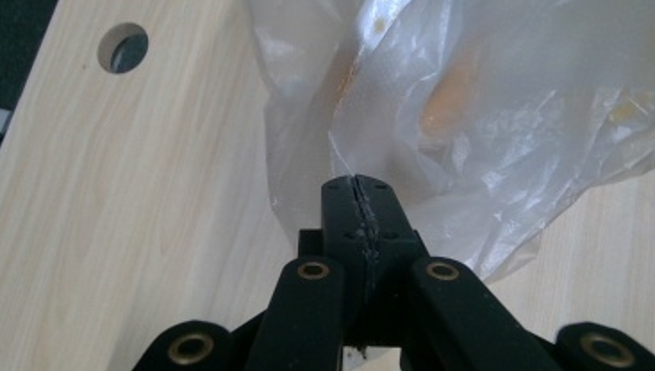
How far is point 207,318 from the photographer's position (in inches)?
11.02

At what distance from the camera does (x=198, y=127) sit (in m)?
0.309

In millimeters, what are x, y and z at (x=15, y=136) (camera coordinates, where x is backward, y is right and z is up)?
(-332, -275, 43)

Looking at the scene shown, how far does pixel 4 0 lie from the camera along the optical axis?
1.224 meters

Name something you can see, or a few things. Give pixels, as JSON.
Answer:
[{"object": "bag", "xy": [495, 104]}]

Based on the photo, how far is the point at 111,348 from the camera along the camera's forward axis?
0.935 ft

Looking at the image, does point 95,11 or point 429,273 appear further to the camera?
point 95,11

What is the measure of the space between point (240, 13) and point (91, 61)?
14.0 centimetres

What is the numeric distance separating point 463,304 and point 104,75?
1.192 ft

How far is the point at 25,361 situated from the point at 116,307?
8.4 cm

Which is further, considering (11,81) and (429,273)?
(11,81)

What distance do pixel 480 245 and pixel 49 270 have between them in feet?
1.054

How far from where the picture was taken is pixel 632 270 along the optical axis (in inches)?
9.82

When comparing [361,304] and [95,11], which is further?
[95,11]

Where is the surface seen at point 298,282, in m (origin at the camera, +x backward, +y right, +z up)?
(-0.070, -0.005, -0.017)

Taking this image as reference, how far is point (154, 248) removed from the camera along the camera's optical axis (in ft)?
0.969

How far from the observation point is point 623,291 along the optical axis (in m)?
0.248

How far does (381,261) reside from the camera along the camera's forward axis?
3.19 inches
